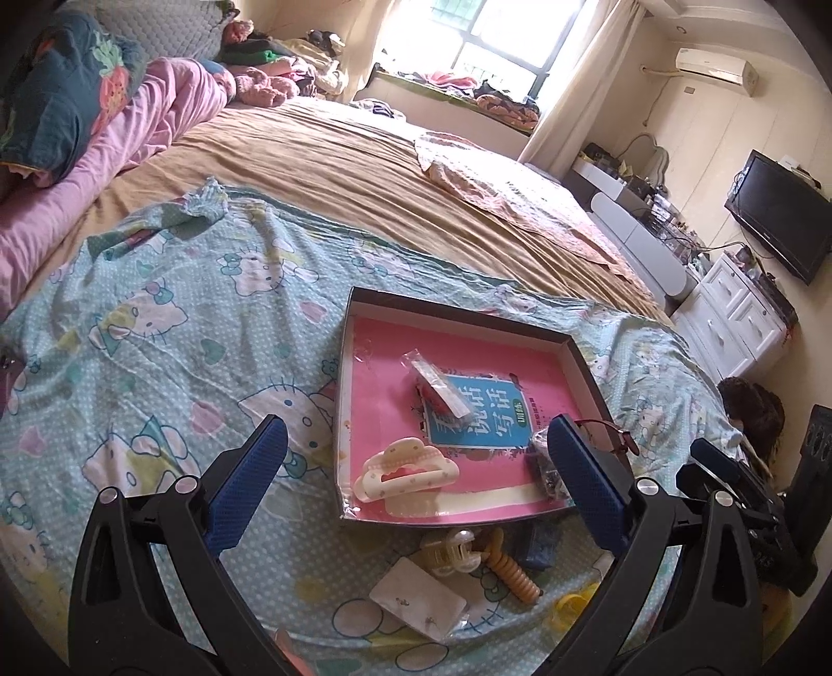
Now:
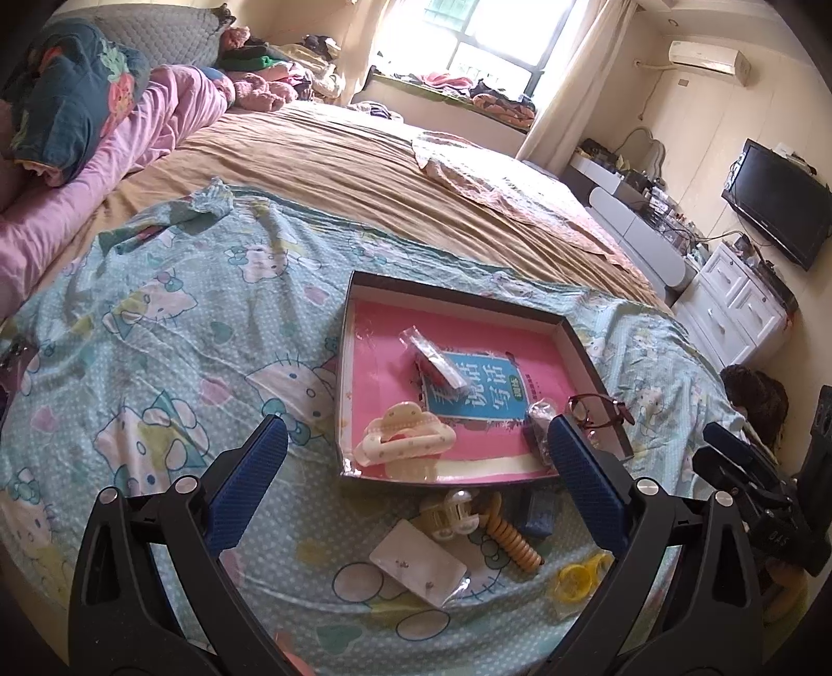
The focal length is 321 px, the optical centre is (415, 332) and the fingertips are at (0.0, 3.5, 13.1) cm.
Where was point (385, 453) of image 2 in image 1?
[385, 491]
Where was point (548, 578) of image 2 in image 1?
[546, 608]
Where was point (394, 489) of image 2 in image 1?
[395, 527]
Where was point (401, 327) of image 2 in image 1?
[402, 348]
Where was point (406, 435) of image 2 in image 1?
[407, 471]
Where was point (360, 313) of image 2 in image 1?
[359, 331]
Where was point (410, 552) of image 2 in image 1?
[410, 590]
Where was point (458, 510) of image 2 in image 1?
[460, 551]
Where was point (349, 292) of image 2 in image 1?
[348, 308]
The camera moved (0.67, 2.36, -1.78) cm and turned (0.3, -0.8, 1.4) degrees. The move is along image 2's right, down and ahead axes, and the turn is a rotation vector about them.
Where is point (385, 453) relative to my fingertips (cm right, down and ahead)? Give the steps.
Same point in image 1: (385, 491)
Lens distortion: too large to triangulate
Estimated depth ≈ 21.2 cm
Right of the camera ≈ -2.1 cm
Down from the camera ≈ 8.4 cm
From the fingertips = (right, down, depth) - fingertips = (-2.1, 8.4, 21.2) - (0.0, 3.5, 13.1) = (-2.1, 4.9, 8.1) cm
Between the fingers? no
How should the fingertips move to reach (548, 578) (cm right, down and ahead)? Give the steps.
Same point in image 1: (546, 608)
Lens distortion: too large to triangulate
Estimated depth ≈ 18.4 cm
Right of the camera ≈ 10.8 cm
Down from the camera ≈ 19.8 cm
From the fingertips = (right, down, depth) - fingertips = (10.8, 19.8, 18.4) - (0.0, 3.5, 13.1) = (10.8, 16.3, 5.3) cm
Between the fingers? no
